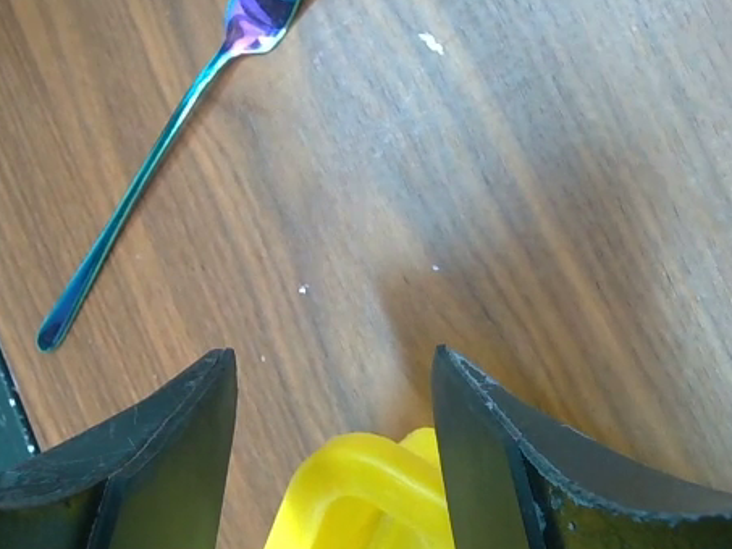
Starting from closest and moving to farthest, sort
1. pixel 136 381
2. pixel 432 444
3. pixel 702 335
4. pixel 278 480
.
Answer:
pixel 702 335 < pixel 432 444 < pixel 278 480 < pixel 136 381

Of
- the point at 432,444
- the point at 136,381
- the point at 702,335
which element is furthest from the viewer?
the point at 136,381

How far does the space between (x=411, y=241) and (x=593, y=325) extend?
0.194 ft

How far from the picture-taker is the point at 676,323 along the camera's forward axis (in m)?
0.175

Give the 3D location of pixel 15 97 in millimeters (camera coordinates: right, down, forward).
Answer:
(-146, -74, 257)

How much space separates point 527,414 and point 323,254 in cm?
12.0

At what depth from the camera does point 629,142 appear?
6.87 inches

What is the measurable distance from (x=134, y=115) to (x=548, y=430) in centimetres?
19.9

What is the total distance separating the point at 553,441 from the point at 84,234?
21.7 cm

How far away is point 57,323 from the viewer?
10.27 inches

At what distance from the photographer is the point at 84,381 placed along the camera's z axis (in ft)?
0.855

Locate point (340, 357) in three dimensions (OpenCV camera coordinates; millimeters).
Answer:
(-9, 28, 214)

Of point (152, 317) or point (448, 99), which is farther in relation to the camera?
point (152, 317)

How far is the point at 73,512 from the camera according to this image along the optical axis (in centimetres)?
5.8

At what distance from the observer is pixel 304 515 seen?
0.155 meters

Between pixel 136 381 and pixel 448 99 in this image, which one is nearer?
pixel 448 99

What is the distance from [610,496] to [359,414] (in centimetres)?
15.2

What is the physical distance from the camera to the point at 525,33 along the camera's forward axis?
0.181m

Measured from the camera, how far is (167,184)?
233 millimetres

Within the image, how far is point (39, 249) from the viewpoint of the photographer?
262 mm

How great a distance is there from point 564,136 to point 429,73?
44 millimetres

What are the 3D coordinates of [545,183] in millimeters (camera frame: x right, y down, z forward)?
(51, -26, 184)

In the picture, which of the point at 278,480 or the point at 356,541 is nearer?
the point at 356,541
